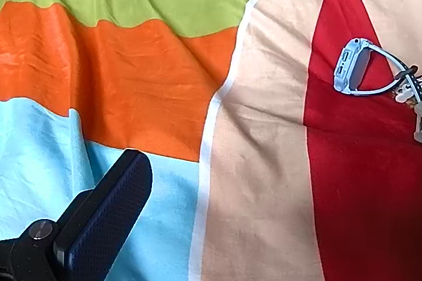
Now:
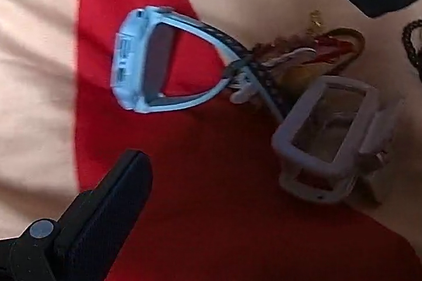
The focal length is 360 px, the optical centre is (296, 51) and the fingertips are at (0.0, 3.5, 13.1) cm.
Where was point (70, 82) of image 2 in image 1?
[305, 72]
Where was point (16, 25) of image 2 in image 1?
[275, 35]
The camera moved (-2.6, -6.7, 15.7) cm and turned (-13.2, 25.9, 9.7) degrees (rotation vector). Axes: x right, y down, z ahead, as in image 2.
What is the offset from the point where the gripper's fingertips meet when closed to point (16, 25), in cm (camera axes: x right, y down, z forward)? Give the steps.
Match in image 1: (275, 35)
Lens distortion: too large to triangulate
Depth by eye ≈ 17.0 cm
Right of the camera ≈ -17.1 cm
Down from the camera ≈ -1.5 cm
Offset = (right, down, depth) − fingertips = (-17.1, -1.5, 17.0) − (0.0, 3.5, 13.1) = (-17.1, -5.0, 3.9) cm
Between the fingers? no
